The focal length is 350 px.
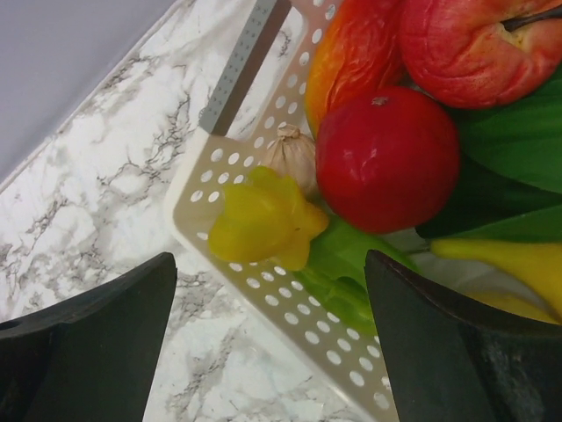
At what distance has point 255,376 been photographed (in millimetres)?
287

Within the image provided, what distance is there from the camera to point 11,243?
0.46m

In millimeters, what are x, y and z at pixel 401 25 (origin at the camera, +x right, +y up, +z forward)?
(49, 78, 143)

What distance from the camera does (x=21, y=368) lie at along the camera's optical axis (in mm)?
61

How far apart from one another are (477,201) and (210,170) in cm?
14.8

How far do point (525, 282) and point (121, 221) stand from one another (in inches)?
13.50

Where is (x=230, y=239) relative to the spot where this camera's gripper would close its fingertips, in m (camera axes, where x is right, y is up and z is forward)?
(-0.021, 0.006, 0.030)

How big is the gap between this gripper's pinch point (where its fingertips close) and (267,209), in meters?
0.03

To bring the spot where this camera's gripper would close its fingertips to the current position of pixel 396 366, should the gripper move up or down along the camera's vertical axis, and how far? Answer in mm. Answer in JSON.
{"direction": "down", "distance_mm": 29}

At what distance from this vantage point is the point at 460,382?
6.9 centimetres

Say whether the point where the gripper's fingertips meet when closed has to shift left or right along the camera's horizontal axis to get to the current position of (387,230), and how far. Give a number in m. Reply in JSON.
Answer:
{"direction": "right", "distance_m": 0.059}

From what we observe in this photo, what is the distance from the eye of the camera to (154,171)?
329 millimetres

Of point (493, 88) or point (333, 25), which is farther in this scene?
point (333, 25)

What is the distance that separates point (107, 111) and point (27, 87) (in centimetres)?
7.6

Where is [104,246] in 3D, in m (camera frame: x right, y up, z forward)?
(-0.192, -0.036, 0.369)

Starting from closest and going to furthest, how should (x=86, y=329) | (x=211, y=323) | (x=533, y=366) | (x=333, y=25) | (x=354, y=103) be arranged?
(x=533, y=366) < (x=86, y=329) < (x=354, y=103) < (x=333, y=25) < (x=211, y=323)

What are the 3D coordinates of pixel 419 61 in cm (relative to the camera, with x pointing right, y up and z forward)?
(5.5, 6.1, 13.9)

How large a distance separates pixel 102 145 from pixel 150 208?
0.10 m

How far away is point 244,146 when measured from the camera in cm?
21.9

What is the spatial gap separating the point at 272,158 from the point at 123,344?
0.477ft

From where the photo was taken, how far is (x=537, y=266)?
0.532ft

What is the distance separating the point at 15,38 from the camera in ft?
0.94

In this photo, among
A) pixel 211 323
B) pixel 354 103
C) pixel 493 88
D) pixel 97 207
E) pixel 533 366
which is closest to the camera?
pixel 533 366

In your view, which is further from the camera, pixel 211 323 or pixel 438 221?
pixel 211 323

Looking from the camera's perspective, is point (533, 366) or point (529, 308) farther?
point (529, 308)

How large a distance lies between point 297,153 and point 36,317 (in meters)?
0.16

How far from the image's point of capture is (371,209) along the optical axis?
6.47 inches
